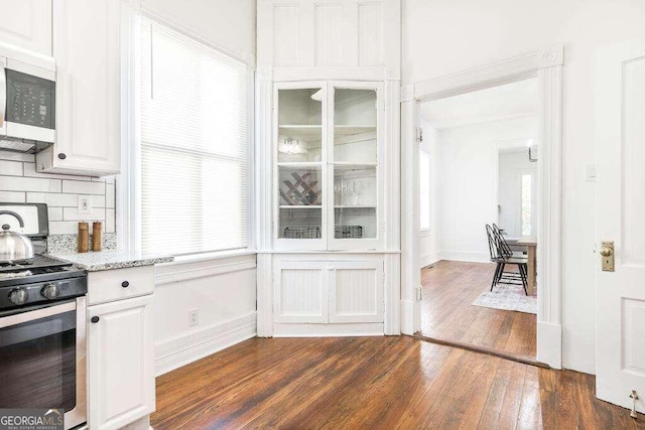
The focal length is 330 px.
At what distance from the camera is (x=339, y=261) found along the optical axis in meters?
3.21

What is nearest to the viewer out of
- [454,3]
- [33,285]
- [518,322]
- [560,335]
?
[33,285]

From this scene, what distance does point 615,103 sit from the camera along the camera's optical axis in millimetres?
2062

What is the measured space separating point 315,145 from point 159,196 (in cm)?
151

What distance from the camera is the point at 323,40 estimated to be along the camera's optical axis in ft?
10.7

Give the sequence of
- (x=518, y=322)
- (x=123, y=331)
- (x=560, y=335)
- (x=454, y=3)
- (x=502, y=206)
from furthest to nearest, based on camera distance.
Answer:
(x=502, y=206) → (x=518, y=322) → (x=454, y=3) → (x=560, y=335) → (x=123, y=331)

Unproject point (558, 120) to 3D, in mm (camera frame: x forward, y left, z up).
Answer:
(2492, -1765, 707)

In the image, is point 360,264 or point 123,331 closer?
point 123,331

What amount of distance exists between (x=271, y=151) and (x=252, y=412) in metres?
2.19

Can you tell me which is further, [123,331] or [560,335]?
[560,335]

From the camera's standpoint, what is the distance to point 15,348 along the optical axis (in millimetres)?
1325

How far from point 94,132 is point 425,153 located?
6.57 metres

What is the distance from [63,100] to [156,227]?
3.43 feet

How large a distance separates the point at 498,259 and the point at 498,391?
3252mm

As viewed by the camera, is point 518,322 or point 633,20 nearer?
point 633,20

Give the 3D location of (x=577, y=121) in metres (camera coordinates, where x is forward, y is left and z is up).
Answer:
(2.44, -1.86, 0.68)

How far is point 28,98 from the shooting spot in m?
1.65

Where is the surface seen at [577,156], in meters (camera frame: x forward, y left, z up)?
(2.44, -1.87, 0.43)

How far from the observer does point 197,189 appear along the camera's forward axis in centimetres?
283

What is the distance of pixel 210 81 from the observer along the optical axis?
9.57 feet

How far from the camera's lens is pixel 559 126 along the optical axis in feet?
8.16

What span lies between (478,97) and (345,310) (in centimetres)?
472

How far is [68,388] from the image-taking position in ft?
4.86
